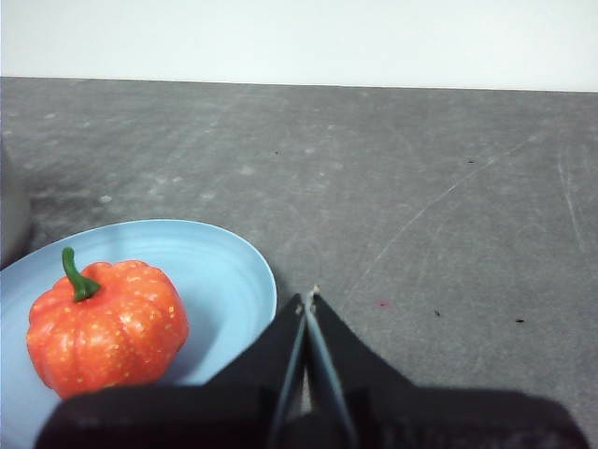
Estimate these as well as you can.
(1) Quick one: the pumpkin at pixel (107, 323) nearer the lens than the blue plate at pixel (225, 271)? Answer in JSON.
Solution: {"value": true}
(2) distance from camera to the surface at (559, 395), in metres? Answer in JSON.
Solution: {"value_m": 0.235}
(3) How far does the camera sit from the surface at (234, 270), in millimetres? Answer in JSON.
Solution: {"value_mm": 316}
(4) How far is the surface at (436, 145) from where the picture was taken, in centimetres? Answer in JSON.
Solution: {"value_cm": 51.4}
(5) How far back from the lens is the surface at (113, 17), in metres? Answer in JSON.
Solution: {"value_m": 0.738}
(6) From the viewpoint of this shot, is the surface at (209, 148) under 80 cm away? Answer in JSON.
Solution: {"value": true}
